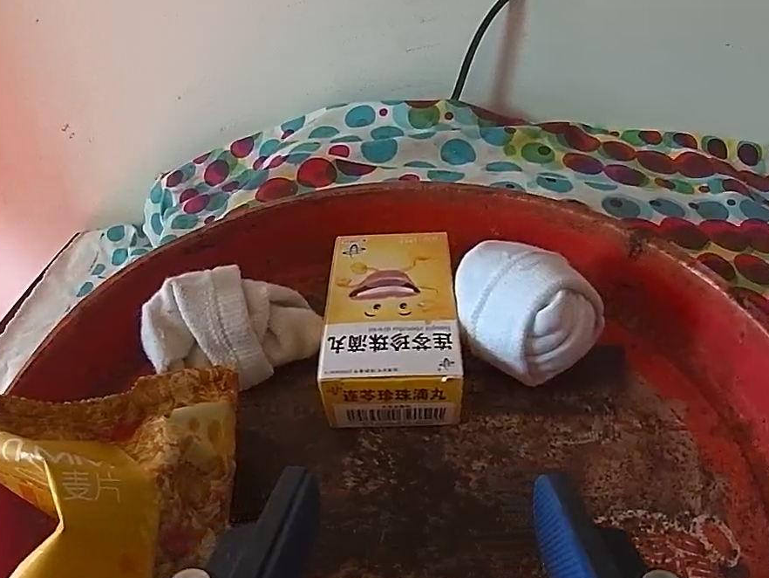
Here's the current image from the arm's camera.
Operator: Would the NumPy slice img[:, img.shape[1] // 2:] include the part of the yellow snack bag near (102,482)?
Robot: no
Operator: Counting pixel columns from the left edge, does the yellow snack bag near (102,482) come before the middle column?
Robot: yes
